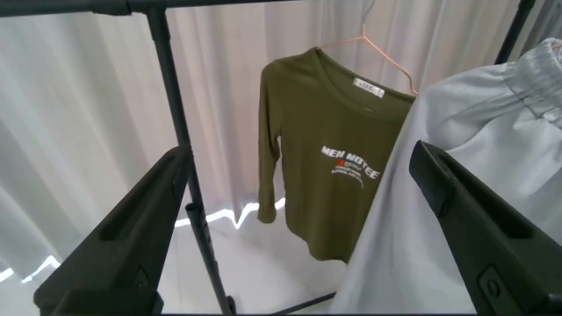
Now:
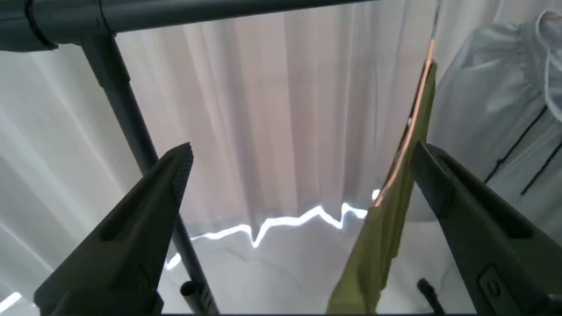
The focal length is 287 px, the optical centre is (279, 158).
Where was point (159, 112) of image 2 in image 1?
[154, 99]
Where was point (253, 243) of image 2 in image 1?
[235, 225]
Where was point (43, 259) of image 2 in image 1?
[38, 236]
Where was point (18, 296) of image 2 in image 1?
[11, 272]
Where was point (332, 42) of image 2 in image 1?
[304, 43]
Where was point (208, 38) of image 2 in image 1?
[200, 35]
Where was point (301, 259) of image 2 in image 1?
[279, 236]
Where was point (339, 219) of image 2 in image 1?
hidden
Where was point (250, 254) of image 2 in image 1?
[232, 232]
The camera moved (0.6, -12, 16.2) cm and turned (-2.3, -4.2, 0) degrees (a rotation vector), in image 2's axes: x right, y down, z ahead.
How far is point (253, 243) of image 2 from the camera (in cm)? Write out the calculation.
In image 1: (235, 225)
Lens distortion: small
Without the rotation = (235, 225) rotated by (2.3, 4.2, 0) degrees = (257, 212)
Parallax in y = 212 - 243 = -31 px
Pixels from centre = 212 - 158 = 54 px
Depth = (focal length * move down - pixels from centre * move ahead) / parallax = (287 * (-12) - 54 * 16.2) / (-31) = (-3444 - 874.8) / (-31) = -4318.8 / (-31) = 139.3 cm
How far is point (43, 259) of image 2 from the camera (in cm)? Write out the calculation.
In image 1: (38, 236)
Lens distortion: small
Without the rotation = (38, 236) rotated by (2.3, 4.2, 0) degrees = (74, 220)
Parallax in y = 220 - 259 = -39 px
Pixels from centre = 220 - 158 = 62 px
Depth = (focal length * move down - pixels from centre * move ahead) / parallax = (287 * (-12) - 62 * 16.2) / (-39) = (-3444 - 1004.4) / (-39) = -4448.4 / (-39) = 114.1 cm
